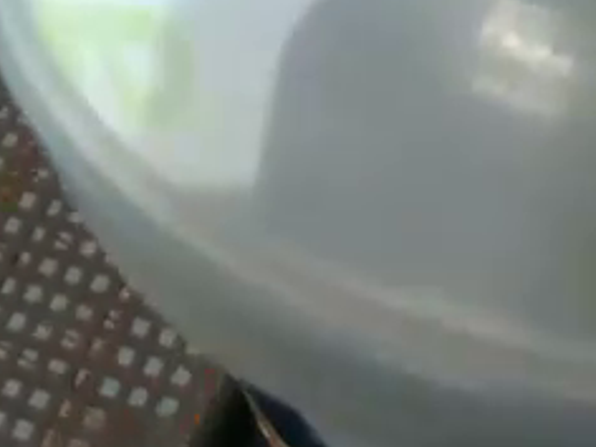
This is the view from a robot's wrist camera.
From where this photo was taken, how far away is pixel column 71, row 377? Use centimeters. about 31.4 centimeters
From where this photo was taken, how far away is pixel column 21, row 349? Use centimeters. about 32.1 centimeters
From where this photo was taken, how far away is pixel column 59, row 405? Use centimeters. about 31.1 centimeters
